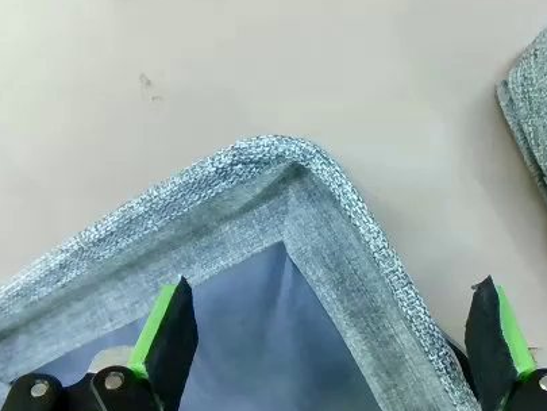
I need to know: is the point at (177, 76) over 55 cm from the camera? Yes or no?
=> No.
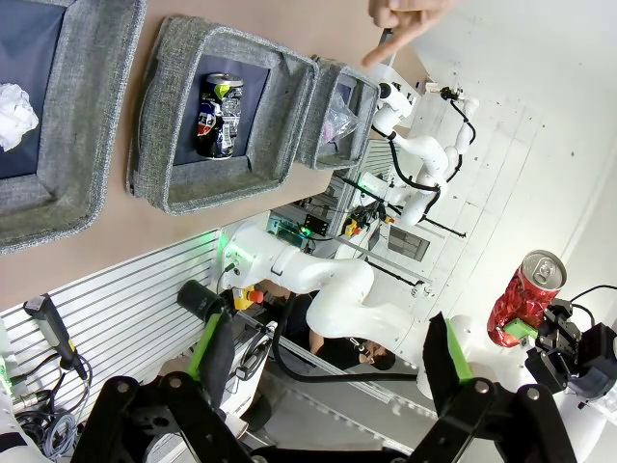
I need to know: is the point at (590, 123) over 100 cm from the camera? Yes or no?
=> Yes.
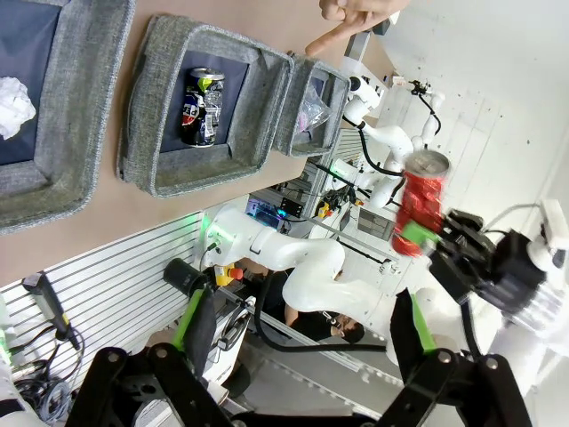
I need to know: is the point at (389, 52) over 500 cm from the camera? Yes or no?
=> No.
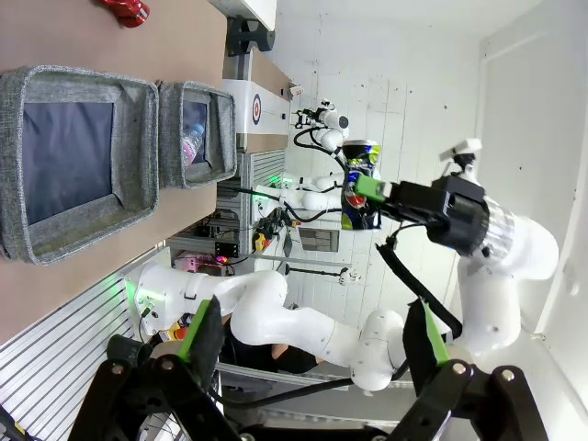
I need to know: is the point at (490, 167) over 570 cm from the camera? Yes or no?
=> No.
